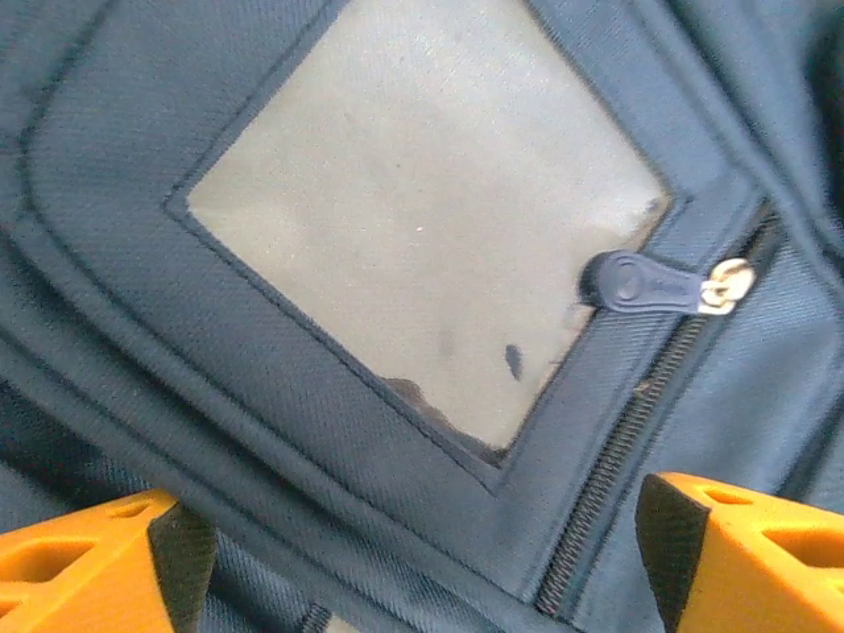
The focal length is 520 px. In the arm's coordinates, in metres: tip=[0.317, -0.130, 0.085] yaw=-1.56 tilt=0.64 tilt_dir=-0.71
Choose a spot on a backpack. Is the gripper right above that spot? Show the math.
Backpack: at (311, 236)
Where the gripper would land: (394, 483)
Error right in the picture ≈ -0.016 m
Error up in the picture ≈ 0.050 m
Picture right, in the arm's axes = (cos(yaw), sin(yaw)) = (cos(-1.56), sin(-1.56)) = (0.011, -1.000)
Picture up, in the arm's axes = (-sin(yaw), cos(yaw)) = (1.000, 0.011)
Move = error right * picture right + error up * picture up = -0.016 * (0.011, -1.000) + 0.050 * (1.000, 0.011) = (0.050, 0.017) m
Goal = tip + move = (0.317, -0.130) + (0.050, 0.017) = (0.367, -0.113) m
Distance to move = sqrt(0.050^2 + 0.017^2) = 0.053 m
Lined up (within 0.02 m)? 0.053 >= 0.02, so no
